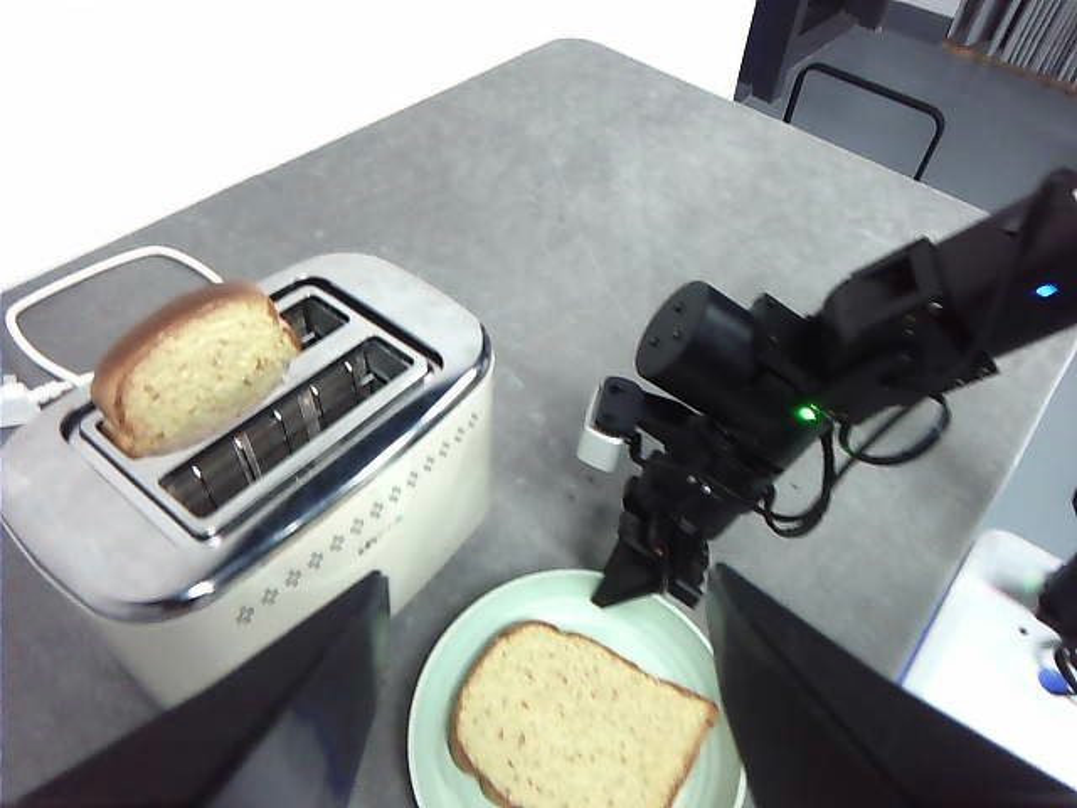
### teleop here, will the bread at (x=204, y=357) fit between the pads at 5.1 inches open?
yes

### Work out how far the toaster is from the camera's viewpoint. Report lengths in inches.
Maybe 13.6 inches.

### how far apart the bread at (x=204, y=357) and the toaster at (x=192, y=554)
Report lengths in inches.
They're about 4.3 inches apart.

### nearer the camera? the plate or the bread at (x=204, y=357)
I'd say the bread.

